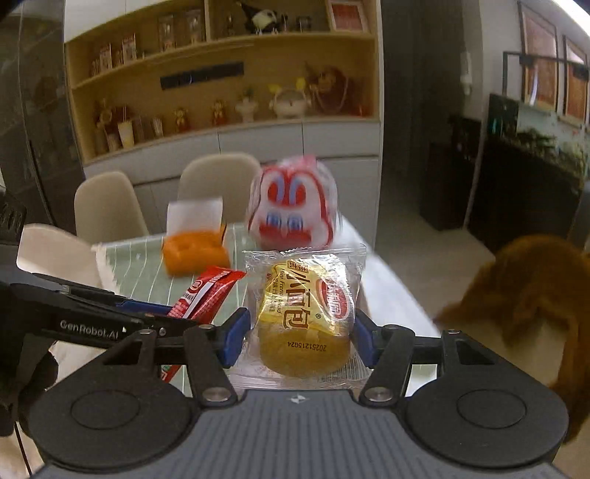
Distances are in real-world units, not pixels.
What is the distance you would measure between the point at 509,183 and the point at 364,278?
180.4cm

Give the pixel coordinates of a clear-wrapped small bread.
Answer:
[306, 313]

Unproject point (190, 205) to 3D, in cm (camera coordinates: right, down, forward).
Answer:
(-23.4, -9.3, 56.6)

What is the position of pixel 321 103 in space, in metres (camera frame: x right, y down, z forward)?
(0.138, -0.840, 1.440)

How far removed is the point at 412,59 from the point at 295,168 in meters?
2.796

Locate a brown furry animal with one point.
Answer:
(535, 291)

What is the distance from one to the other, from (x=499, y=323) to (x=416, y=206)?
2249 mm

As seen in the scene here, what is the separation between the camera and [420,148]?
8.514 feet

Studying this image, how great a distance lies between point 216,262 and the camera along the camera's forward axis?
0.588 meters

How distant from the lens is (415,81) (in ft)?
7.815

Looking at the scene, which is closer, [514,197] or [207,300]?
[207,300]

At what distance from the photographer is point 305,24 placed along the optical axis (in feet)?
3.728

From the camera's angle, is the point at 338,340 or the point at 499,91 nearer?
the point at 338,340

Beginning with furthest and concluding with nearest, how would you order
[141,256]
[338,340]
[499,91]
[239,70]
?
[499,91], [239,70], [141,256], [338,340]

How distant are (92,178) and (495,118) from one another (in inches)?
104.66

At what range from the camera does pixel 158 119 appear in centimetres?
130.4

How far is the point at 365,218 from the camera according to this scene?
1602 millimetres

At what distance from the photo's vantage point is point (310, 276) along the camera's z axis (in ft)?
0.458

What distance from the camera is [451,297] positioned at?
1561mm
